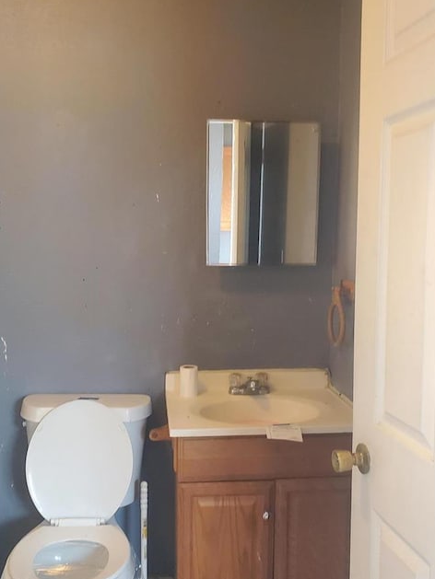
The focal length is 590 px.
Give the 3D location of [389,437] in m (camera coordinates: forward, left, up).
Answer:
(1.13, -0.33, -0.28)

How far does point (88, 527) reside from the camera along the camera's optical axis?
6.50ft

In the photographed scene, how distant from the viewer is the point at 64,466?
6.59 feet

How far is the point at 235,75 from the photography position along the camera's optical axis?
222 centimetres

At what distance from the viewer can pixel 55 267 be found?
2.22 metres

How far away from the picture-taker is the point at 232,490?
6.21 ft

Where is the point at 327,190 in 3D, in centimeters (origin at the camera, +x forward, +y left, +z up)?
(229, -42, 38)

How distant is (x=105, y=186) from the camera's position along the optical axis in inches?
87.0

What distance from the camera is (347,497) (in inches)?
76.6

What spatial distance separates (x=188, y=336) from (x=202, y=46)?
1.09m

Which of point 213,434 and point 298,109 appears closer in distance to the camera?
point 213,434

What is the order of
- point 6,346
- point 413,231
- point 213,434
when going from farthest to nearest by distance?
point 6,346 > point 213,434 > point 413,231

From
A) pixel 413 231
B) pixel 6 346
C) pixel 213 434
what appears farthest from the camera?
pixel 6 346

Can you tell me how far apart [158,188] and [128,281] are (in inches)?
14.5

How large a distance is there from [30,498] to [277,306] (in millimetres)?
1201

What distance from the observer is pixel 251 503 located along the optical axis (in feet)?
6.25

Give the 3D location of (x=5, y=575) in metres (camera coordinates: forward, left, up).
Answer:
(1.72, 0.62, -0.85)

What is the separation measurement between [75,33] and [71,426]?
4.61 feet

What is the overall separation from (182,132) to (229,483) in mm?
1271

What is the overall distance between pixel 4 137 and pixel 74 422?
1.06m

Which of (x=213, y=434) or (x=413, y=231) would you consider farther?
(x=213, y=434)

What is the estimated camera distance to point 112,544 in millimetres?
1893

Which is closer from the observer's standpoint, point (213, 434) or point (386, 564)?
point (386, 564)
